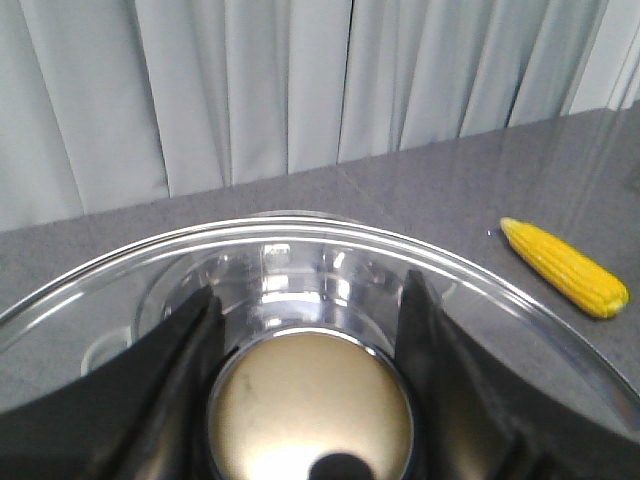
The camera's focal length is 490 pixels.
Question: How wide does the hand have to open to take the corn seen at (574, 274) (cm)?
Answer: about 5.0 cm

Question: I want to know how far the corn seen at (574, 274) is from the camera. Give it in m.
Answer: about 0.566 m

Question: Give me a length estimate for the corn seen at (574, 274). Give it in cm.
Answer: about 18.2 cm

